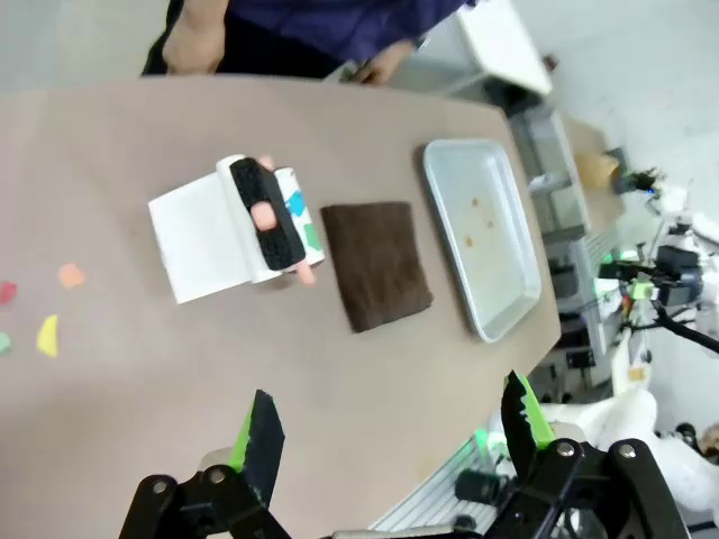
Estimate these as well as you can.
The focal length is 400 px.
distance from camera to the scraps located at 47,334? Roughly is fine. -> approx. 27 cm
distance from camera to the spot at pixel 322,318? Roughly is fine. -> approx. 48 cm
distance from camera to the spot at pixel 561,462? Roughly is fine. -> approx. 8 cm
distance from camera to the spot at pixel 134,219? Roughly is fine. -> approx. 34 cm
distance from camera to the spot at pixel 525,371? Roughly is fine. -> approx. 82 cm
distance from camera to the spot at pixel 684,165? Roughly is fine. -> approx. 276 cm
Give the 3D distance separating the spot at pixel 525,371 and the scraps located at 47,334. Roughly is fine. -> approx. 84 cm
